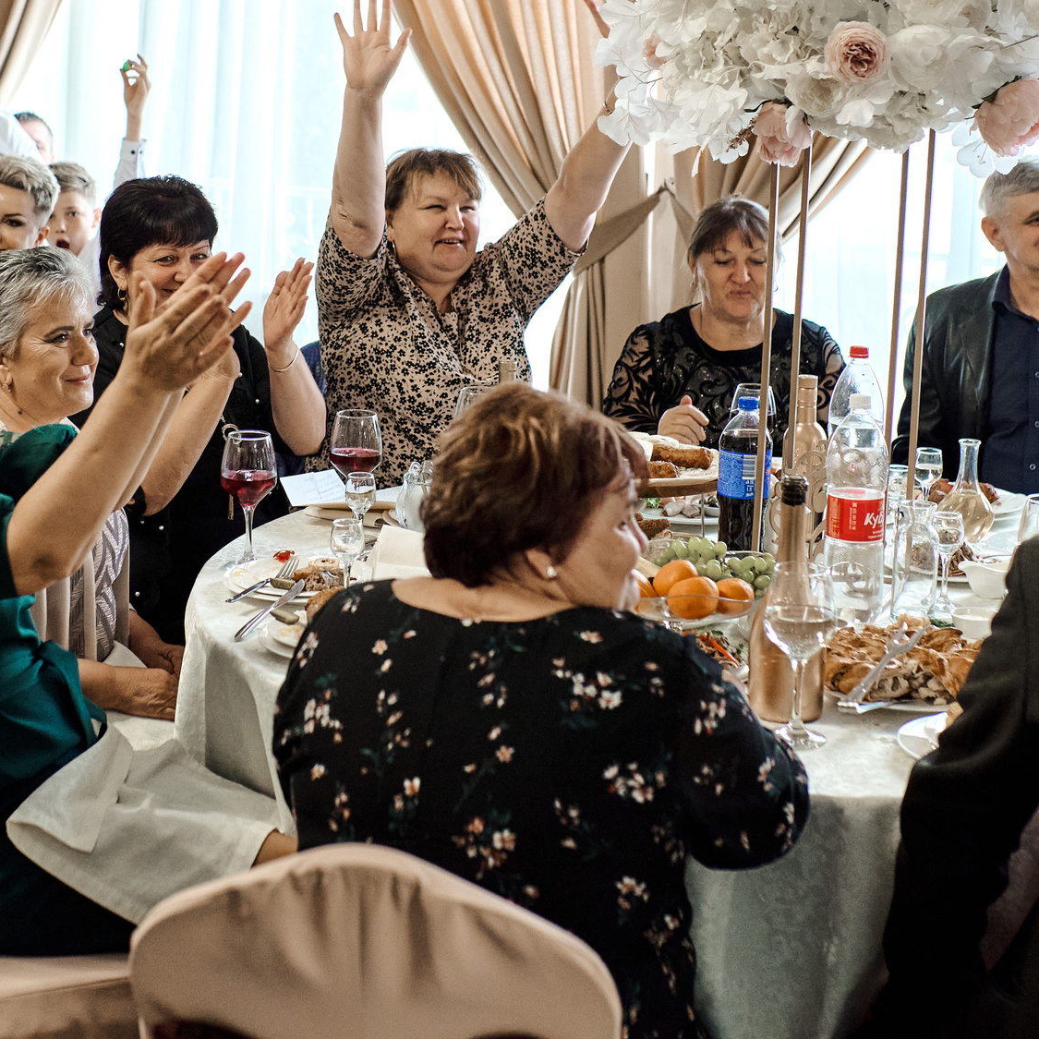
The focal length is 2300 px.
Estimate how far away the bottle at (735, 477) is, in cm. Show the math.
Edges: (741, 385), (736, 550)
Actual size ≈ 24.4 cm
Apparent size = √((741 − 736)² + (550 − 385)²) = 165 px
Distance = focal length × actual size ÷ apparent size = 2300 × 24.4 ÷ 165 = 340.1 cm
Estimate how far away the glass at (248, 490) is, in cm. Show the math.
Edges: (248, 430), (248, 559)
Actual size ≈ 19.8 cm
Apparent size = 559 − 430 = 129 px
Distance = focal length × actual size ÷ apparent size = 2300 × 19.8 ÷ 129 = 353.0 cm
